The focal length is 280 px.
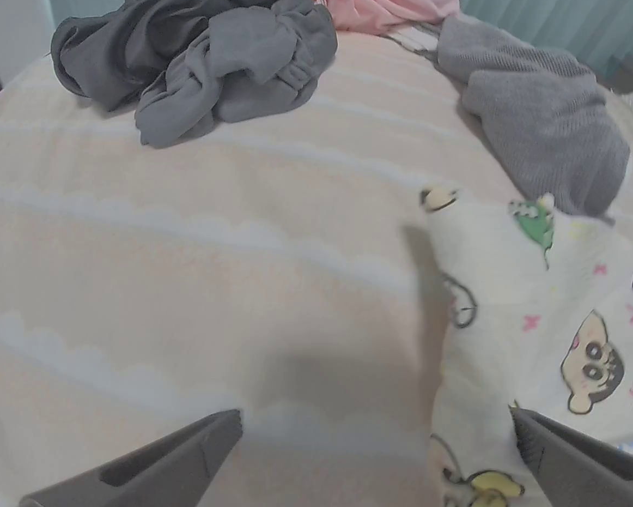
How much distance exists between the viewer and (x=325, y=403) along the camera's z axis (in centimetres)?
9.9

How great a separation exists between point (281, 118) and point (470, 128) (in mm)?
171

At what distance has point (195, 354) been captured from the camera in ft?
0.35

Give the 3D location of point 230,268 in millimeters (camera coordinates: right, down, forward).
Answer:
(-39, 6, 129)

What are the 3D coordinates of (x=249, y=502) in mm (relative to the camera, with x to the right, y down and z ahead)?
(-27, 84, 77)

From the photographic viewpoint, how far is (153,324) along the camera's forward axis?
4.35 inches

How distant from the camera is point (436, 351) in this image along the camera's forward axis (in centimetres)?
11.3

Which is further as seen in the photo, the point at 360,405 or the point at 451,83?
the point at 451,83

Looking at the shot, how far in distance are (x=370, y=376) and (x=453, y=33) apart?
16.20 inches

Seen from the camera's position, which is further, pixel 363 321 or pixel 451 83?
pixel 451 83

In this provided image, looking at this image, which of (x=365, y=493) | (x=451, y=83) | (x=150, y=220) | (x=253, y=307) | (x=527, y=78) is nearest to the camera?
(x=365, y=493)

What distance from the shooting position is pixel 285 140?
18.6 cm

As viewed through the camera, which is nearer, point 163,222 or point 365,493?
point 365,493

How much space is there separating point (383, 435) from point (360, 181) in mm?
137

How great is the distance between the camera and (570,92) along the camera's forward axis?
0.474 feet

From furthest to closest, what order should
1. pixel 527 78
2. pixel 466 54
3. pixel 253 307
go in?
pixel 466 54, pixel 527 78, pixel 253 307

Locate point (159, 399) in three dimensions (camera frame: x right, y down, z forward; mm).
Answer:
(-61, 53, 94)

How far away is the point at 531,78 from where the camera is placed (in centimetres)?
16.2

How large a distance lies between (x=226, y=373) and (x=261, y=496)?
47 millimetres

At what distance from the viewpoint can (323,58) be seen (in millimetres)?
258

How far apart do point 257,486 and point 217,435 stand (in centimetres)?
2.6

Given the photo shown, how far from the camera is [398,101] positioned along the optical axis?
24.0 cm

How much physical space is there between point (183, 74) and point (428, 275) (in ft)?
0.67
